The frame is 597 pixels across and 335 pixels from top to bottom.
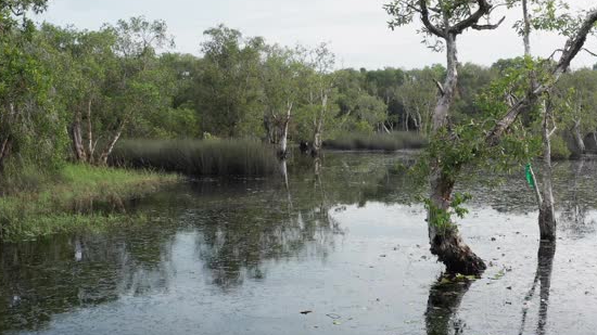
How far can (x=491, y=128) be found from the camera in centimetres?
1073

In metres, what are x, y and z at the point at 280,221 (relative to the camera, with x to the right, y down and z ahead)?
(-0.48, 1.45, 17.24)

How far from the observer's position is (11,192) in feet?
62.6

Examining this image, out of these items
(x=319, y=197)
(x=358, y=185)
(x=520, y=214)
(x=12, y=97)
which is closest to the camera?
(x=12, y=97)

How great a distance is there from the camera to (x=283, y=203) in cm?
2080

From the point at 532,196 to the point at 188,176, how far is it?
15.0m

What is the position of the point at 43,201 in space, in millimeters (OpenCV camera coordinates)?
(-7373, 975, 18442)

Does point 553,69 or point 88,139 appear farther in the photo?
point 88,139

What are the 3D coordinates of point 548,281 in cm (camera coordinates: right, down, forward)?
(431, 196, 1123)

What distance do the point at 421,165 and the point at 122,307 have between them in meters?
5.29

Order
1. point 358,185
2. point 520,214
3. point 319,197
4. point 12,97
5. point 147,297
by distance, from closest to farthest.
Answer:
1. point 147,297
2. point 12,97
3. point 520,214
4. point 319,197
5. point 358,185

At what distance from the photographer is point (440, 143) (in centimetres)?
1042

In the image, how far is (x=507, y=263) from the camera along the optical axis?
1248 cm

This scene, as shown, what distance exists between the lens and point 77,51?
29.0 m

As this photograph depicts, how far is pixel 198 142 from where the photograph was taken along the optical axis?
31290 millimetres

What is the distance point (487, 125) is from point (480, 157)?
0.64 meters

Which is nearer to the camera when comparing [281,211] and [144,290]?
[144,290]

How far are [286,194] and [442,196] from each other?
1262 centimetres

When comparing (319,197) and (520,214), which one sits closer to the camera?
(520,214)

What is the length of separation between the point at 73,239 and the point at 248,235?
3.98 meters

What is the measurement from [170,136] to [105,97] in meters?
8.05

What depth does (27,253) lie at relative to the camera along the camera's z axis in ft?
42.8

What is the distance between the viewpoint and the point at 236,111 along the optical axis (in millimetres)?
39909
